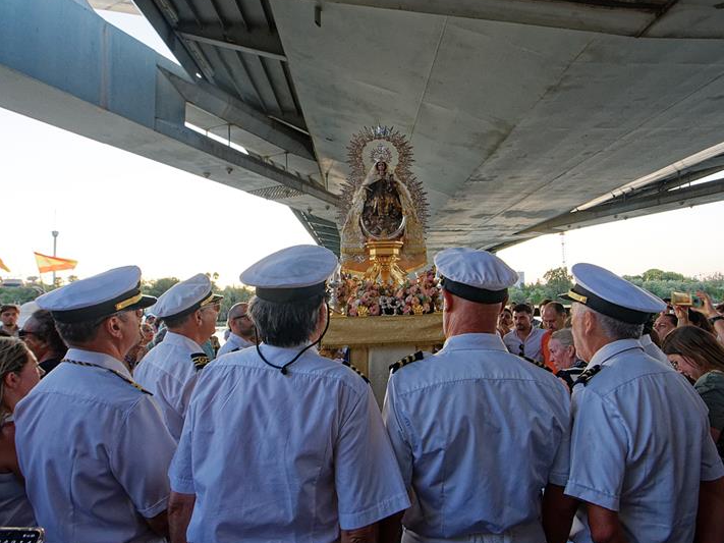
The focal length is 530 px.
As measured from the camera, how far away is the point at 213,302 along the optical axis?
142 inches

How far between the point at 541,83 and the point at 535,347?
3186 millimetres

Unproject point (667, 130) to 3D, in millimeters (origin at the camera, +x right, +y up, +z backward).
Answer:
(4692, 2158, -7977)

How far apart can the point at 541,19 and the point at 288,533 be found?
12.1 feet

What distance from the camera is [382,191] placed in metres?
5.97

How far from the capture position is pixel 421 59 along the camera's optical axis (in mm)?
6590

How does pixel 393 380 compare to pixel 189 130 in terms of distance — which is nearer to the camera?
pixel 393 380

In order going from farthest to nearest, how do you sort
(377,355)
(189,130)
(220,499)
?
(189,130) → (377,355) → (220,499)

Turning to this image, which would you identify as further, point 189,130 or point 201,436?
point 189,130

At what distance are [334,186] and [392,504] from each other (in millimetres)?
13788

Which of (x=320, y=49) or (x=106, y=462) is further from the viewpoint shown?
(x=320, y=49)

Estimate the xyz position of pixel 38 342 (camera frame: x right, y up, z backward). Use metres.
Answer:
(-1.79, -0.40, -3.01)

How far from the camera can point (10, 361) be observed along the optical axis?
2.16m

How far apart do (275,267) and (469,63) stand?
5401mm

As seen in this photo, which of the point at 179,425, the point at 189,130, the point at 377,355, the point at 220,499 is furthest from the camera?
the point at 189,130

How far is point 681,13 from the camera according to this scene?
12.5 feet

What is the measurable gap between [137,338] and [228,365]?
702 mm

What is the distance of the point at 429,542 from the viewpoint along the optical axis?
189cm

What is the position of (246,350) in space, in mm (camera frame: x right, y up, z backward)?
(-391, -271, -1821)

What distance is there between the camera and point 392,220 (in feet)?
19.5

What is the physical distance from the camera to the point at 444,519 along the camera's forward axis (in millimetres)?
1823

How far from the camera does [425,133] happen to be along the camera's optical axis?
9.19 metres

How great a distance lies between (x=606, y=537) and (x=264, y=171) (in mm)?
11629
